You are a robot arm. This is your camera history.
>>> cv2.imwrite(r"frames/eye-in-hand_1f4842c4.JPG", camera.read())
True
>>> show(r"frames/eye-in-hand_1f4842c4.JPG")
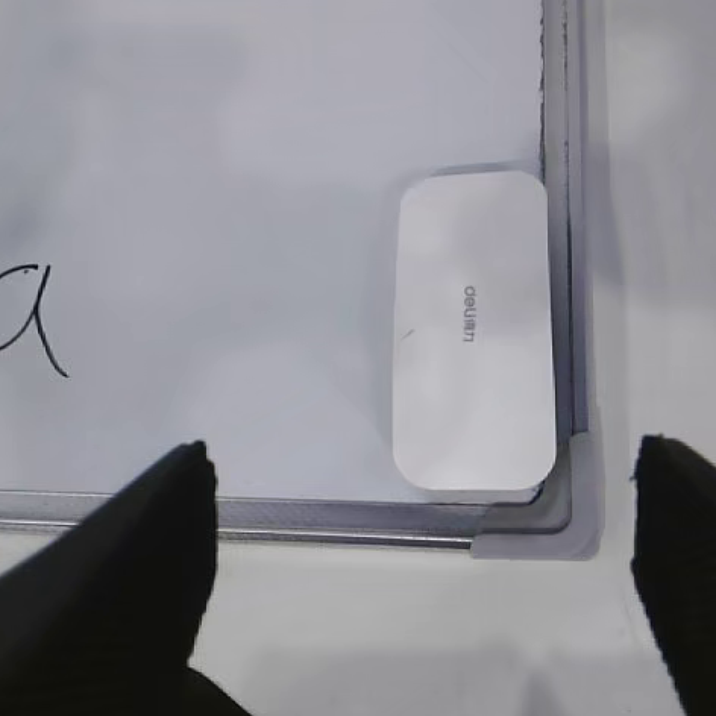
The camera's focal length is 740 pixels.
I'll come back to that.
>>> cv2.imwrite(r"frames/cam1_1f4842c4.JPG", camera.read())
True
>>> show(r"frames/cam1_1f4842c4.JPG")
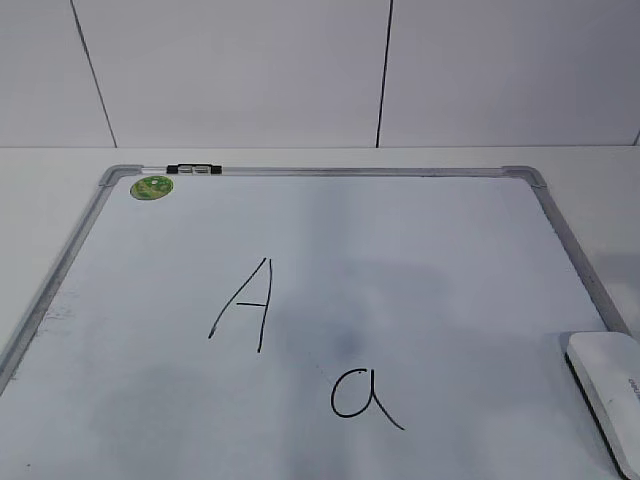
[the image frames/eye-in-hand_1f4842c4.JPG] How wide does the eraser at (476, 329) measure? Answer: about 67 mm
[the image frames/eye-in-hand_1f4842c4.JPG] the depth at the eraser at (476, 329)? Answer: about 316 mm
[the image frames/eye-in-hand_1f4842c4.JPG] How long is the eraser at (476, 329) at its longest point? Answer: about 142 mm
